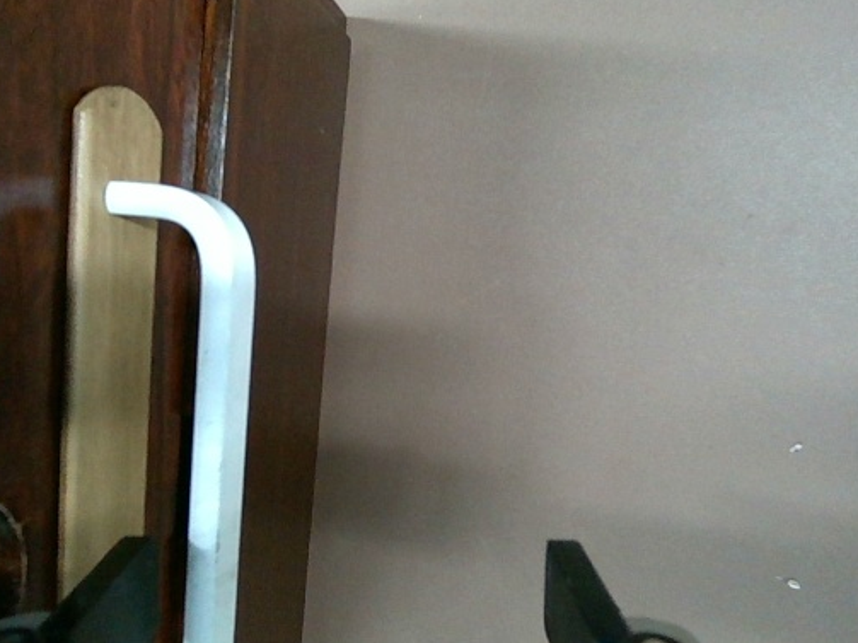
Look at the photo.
tool tip to the handle located at (219, 454) - 48 mm
the drawer located at (31, 350) left/right of gripper - left
gripper line to the drawer located at (31, 350), vertical (wrist cam) - up 59 mm
the drawer located at (31, 350) depth - 133 mm
